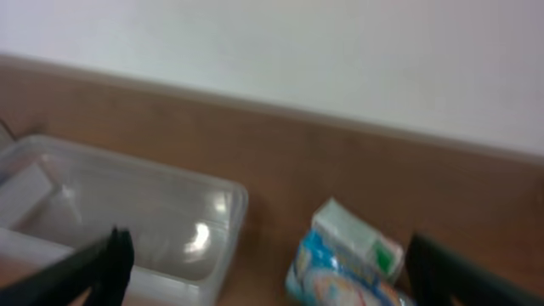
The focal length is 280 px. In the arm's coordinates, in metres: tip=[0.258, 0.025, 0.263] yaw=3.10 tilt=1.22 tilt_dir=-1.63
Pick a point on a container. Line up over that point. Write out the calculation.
Container: pixel (80, 189)
Going straight down, the gripper lands: below the image
Error right in the image ≈ -0.279 m
Error up in the image ≈ 0.212 m
Image right, in the arm's axes = (cos(yaw), sin(yaw)) = (cos(3.10), sin(3.10)) = (-0.999, 0.042)
Image up, in the arm's axes = (-sin(yaw), cos(yaw)) = (-0.042, -0.999)
Move = error right × image right + error up × image up = -0.279 × (-0.999, 0.042) + 0.212 × (-0.042, -0.999) = (0.270, -0.224) m
New position = tip + move = (0.258, 0.025) + (0.270, -0.224) = (0.528, -0.199) m
Length of the move = √(0.270² + (-0.224)²) = 0.351 m
Lined up before moving (within 0.02 m)? 0.351 ≥ 0.02, so no
